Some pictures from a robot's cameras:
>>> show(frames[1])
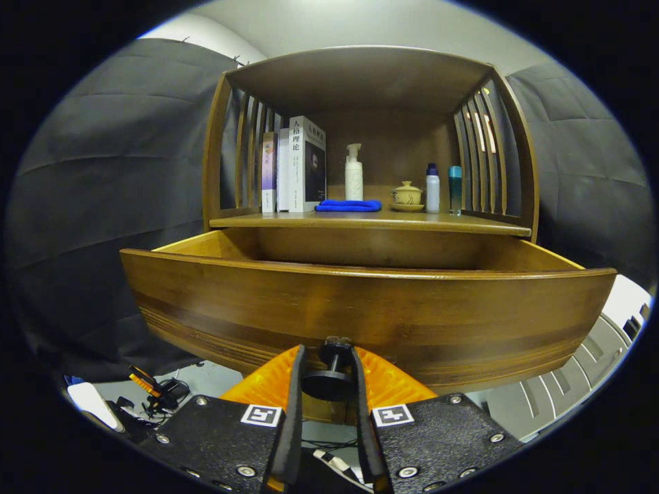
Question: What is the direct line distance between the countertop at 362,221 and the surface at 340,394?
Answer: 23.9 cm

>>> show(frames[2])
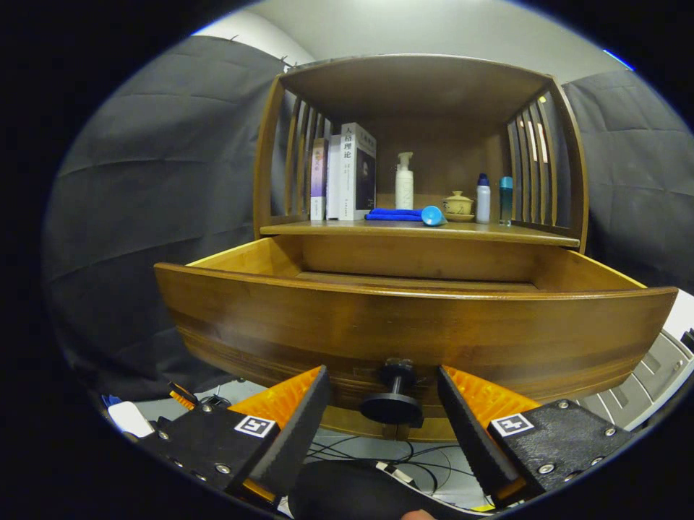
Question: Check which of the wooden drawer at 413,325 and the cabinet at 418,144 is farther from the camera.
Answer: the cabinet

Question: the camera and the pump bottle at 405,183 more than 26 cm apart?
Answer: yep

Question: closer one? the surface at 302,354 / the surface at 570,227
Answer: the surface at 302,354

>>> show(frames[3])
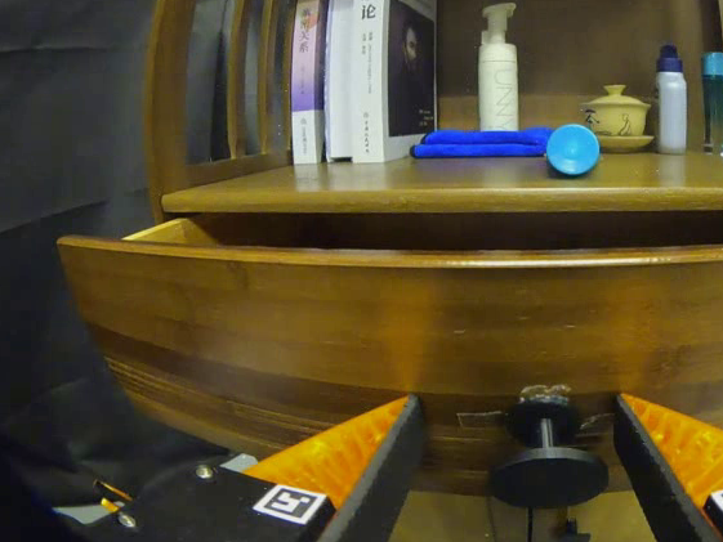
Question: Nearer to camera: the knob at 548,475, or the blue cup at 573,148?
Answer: the knob

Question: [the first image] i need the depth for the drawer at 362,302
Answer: 12.8 cm

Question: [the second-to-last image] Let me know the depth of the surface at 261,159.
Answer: 35.7 cm

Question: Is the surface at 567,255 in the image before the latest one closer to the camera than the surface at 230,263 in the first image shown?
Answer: nope

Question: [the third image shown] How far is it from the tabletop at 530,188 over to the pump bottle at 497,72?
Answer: 27.6 cm

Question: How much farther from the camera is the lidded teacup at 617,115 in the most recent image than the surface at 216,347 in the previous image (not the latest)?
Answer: 13.3 cm

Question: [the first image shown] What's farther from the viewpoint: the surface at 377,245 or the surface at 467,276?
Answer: the surface at 377,245

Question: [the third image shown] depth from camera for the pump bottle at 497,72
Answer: 38.1 cm

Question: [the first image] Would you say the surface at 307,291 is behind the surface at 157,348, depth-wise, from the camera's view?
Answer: nope

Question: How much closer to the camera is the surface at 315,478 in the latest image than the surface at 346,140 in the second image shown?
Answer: 37.2 cm

